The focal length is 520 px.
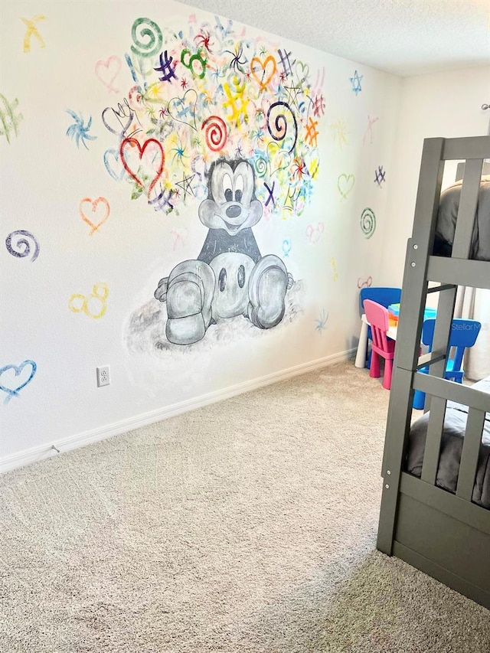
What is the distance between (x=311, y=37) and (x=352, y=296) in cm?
183

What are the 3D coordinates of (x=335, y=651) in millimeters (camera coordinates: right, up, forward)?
(266, -955, 1521)

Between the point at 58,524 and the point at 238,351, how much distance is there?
1.56 meters

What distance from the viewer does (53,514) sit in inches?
83.6

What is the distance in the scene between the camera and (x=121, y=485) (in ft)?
7.64

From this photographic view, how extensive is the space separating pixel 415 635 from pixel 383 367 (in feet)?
8.02

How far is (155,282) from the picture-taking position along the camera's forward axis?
279cm

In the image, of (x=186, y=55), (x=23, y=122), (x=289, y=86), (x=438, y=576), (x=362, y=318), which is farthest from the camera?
(x=362, y=318)

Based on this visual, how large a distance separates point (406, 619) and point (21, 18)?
2.63 m

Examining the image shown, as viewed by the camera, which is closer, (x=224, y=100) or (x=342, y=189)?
(x=224, y=100)

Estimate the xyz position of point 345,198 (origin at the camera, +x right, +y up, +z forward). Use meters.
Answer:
(0.72, 0.92, 3.72)

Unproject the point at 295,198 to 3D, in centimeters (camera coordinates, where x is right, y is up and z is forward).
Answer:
(33, 83, 337)

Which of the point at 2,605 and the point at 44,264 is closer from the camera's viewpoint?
the point at 2,605

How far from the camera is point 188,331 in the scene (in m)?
3.00

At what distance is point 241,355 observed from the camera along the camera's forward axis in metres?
3.33

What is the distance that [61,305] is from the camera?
2465 mm

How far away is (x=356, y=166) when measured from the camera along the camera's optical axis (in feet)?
12.2

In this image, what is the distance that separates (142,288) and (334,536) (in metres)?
1.53

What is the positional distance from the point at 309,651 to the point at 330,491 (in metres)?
0.87

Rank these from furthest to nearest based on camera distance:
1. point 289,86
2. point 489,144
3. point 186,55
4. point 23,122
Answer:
point 289,86, point 186,55, point 23,122, point 489,144

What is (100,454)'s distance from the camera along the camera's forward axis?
2.59 meters

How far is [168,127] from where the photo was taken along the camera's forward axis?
2646 millimetres
